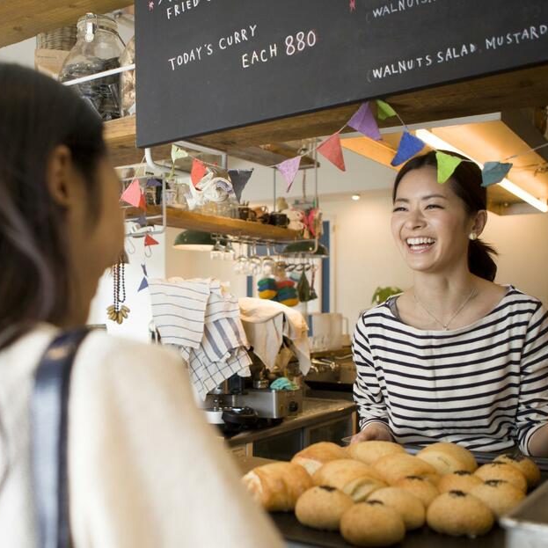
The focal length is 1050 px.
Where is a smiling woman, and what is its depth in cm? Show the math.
Pixel: (459, 334)
Edge pixels: (409, 163), (493, 450)
Size in the image = √((493 - 409)² + (450 - 163)²) = 299 px
True size ≈ 69.8 cm
Depth = focal length × true size / size in the image = 1050 × 69.8 / 299 = 245.1 cm
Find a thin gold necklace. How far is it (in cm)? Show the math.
Pixel: (452, 317)
Edge pixels: (419, 307), (469, 302)
Size in the image = √((469 - 419)² + (307 - 302)²) = 50 px
True size ≈ 12.3 cm
Depth = focal length × true size / size in the image = 1050 × 12.3 / 50 = 258.3 cm
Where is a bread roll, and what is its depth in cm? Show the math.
Pixel: (349, 478)
Edge pixels: (316, 471), (386, 485)
Size in the image = √((386 - 316)² + (485 - 471)²) = 71 px
True size ≈ 12.7 cm
Depth = focal length × true size / size in the image = 1050 × 12.7 / 71 = 187.8 cm
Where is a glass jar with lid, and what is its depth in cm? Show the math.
Pixel: (96, 61)
Edge pixels: (91, 13), (102, 119)
Size in the image = √((102 - 91)² + (119 - 13)²) = 107 px
True size ≈ 26.7 cm
Depth = focal length × true size / size in the image = 1050 × 26.7 / 107 = 262.0 cm
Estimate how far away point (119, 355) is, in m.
1.387
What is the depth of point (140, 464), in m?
1.380
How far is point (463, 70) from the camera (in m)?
1.947
